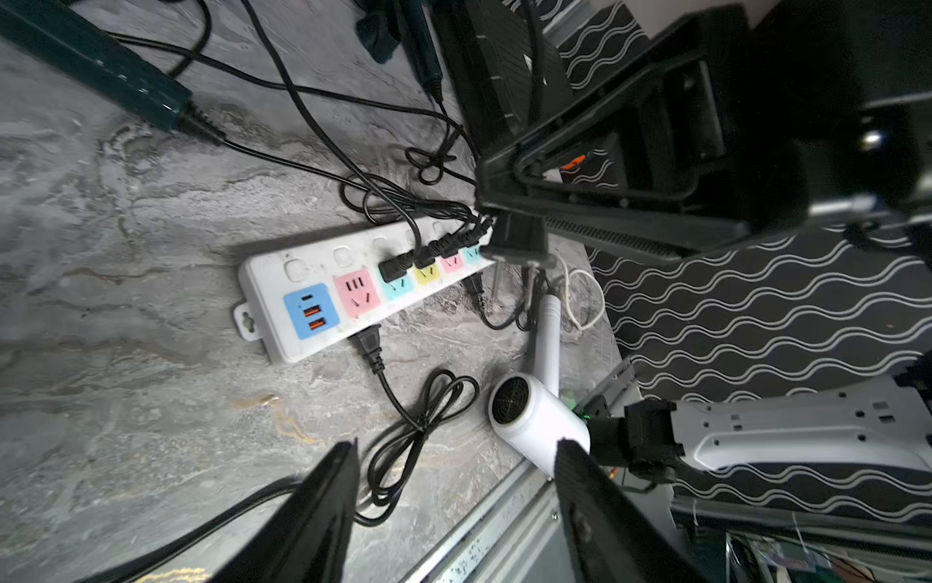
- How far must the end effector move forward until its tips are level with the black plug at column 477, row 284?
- 301 millimeters
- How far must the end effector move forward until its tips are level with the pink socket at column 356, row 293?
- 179 millimeters
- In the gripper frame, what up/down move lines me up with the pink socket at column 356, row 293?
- down by 49 millimeters
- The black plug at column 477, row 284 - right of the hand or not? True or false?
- true
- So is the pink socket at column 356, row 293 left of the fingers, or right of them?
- left
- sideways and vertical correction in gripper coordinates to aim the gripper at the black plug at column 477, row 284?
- right by 23 millimeters; down by 107 millimeters
